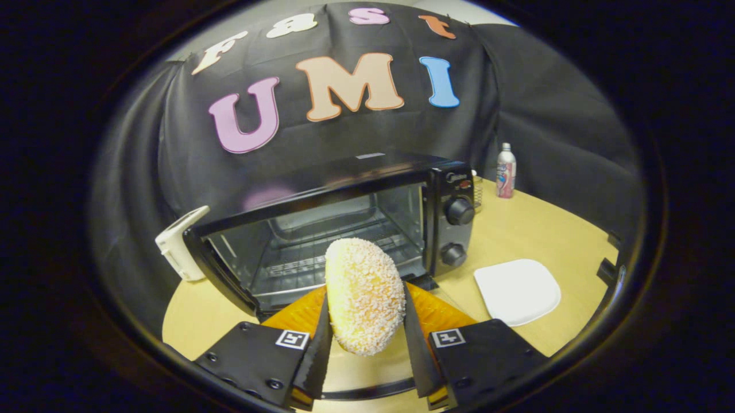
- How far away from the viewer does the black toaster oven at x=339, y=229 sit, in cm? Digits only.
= 36.7
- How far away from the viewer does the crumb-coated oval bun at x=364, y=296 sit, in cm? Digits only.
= 10.2
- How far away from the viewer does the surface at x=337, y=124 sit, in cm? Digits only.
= 57.3
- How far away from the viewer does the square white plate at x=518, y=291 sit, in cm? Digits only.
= 18.7
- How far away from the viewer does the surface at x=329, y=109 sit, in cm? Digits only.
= 54.0
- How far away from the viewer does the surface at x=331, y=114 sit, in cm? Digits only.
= 55.0
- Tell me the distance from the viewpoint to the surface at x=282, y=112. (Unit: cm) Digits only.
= 50.4
